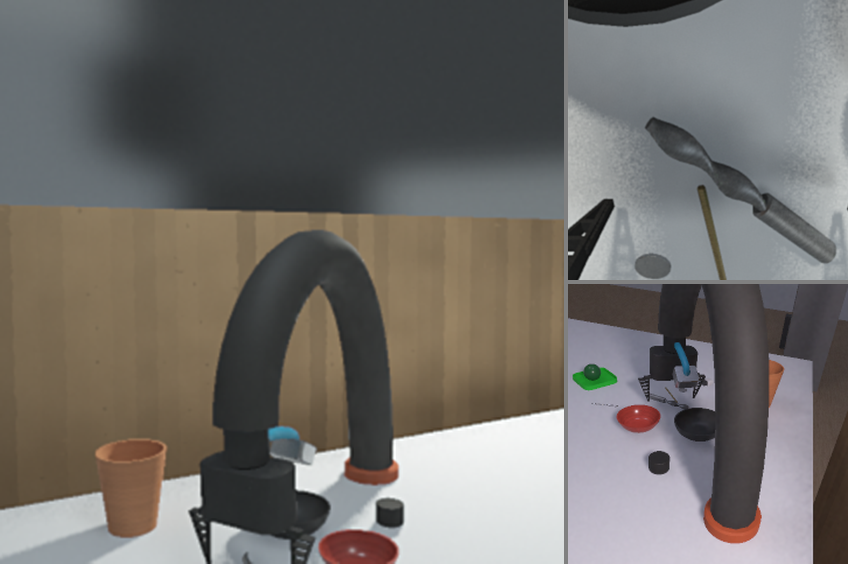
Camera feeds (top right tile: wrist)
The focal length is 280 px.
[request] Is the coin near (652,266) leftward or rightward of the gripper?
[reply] left
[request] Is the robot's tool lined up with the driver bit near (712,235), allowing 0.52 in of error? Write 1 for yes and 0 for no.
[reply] 0
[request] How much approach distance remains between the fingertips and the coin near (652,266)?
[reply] 0.3 in
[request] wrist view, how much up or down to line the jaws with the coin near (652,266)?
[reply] down by 2.3 in
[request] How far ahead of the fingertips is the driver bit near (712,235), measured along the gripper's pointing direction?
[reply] 0.3 in
